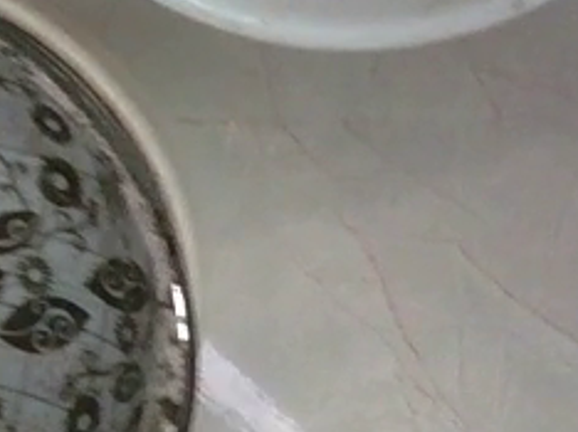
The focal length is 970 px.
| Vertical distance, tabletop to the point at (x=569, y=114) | 0.0 cm |
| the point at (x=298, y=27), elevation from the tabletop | 6.9 cm |
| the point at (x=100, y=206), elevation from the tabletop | 4.4 cm |
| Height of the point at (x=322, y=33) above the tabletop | 6.9 cm |
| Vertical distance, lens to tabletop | 21.4 cm |
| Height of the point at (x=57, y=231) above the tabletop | 3.7 cm |
